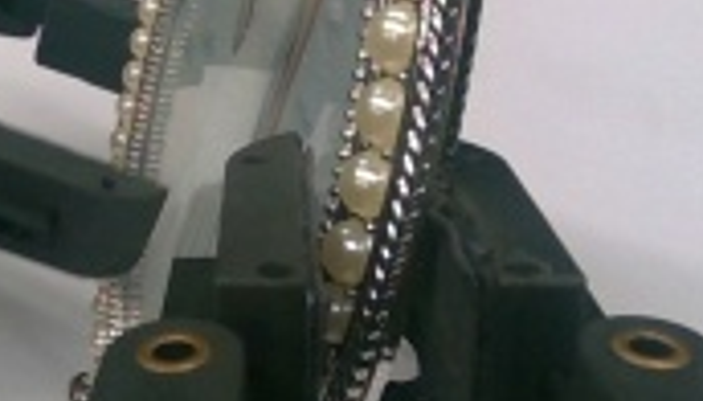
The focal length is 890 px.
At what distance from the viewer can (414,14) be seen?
8.7cm

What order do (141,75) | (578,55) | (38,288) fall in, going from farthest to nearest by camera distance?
(578,55), (38,288), (141,75)

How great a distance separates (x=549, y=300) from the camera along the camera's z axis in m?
0.08

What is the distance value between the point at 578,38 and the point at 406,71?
26.2cm

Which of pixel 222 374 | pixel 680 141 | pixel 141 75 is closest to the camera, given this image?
pixel 222 374

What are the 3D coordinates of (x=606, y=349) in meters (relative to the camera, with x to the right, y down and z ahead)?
(0.020, 0.012, 0.071)

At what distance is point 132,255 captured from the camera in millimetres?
174

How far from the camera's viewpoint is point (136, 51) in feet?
0.66

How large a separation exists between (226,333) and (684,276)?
0.20 metres

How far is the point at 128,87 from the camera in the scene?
20.3 centimetres

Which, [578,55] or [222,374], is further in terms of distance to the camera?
[578,55]

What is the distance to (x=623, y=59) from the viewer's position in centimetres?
32.2

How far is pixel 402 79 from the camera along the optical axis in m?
0.09

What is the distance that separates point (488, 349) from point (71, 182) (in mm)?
107

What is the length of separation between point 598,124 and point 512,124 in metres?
0.03

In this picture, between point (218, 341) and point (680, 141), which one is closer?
point (218, 341)

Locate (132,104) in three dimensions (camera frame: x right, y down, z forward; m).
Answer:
(-0.051, -0.022, 0.202)

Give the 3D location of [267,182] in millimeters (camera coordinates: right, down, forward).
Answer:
(-9, -2, 91)

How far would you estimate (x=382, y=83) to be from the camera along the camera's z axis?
88mm

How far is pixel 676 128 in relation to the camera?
29.2cm

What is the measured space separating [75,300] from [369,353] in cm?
17.3

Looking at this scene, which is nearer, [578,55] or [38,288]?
[38,288]
